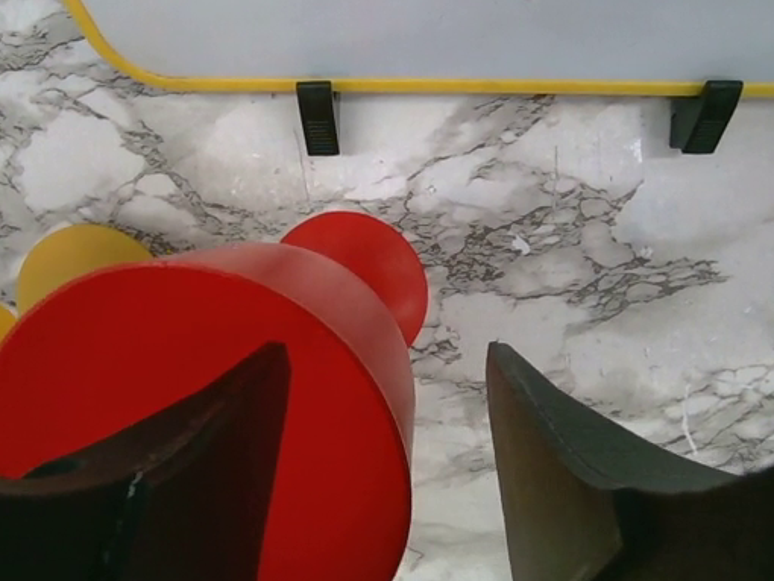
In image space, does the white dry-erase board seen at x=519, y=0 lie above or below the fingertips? above
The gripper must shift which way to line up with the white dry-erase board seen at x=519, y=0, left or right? right
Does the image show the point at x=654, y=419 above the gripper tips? no
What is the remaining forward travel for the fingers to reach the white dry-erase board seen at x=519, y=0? about 0.11 meters
